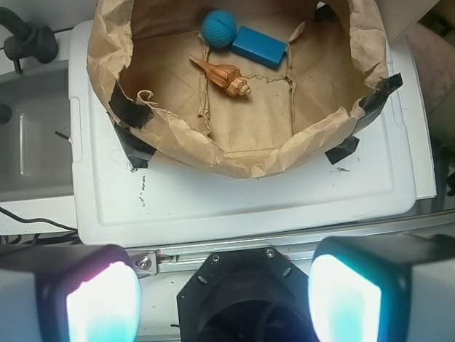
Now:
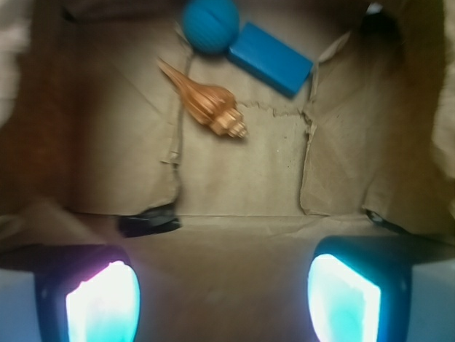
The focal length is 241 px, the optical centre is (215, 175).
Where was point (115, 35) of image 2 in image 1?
[159, 45]
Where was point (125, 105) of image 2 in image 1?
[170, 87]
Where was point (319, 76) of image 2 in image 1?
[291, 50]
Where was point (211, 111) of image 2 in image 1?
[226, 77]
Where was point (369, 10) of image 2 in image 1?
[317, 7]
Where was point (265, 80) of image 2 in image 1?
[258, 60]
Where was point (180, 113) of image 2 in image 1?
[206, 86]
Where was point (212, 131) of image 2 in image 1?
[228, 95]
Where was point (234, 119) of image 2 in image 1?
[241, 81]
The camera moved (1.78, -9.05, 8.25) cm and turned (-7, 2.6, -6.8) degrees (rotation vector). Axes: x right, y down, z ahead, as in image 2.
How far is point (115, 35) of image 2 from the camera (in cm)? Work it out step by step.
Same point in image 1: (159, 45)
Lens distortion: too large to triangulate
Depth ~ 17.8 cm
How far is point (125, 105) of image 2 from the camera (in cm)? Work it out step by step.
Same point in image 1: (170, 87)
Lens distortion: small
Without the rotation = (170, 87) rotated by (7, -2.6, 6.8) degrees = (169, 45)
Parallax in y = 45 - 105 = -60 px
Pixels from centre = 45 - 175 = -130 px
Depth = (focal length * move down - pixels from centre * move ahead) / parallax = (241 * (-9.05) - (-130) * 8.25) / (-60) = (-2181.05 - (-1072.5)) / (-60) = -1108.55 / (-60) = 18.5 cm
